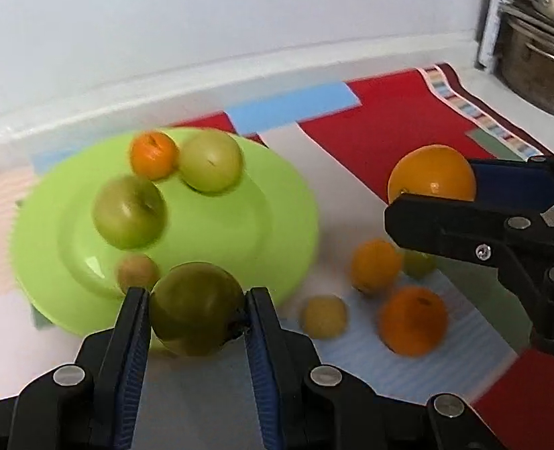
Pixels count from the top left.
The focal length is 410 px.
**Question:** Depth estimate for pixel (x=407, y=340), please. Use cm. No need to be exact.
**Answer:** 22 centimetres.

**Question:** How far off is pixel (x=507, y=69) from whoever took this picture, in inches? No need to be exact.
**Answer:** 22 inches.

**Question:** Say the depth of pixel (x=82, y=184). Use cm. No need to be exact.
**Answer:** 30 centimetres.

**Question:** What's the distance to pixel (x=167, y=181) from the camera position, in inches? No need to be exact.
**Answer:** 13 inches.

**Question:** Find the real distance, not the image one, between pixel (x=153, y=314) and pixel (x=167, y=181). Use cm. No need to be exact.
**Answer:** 23 centimetres.

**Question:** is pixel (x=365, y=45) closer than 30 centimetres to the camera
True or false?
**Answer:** False.

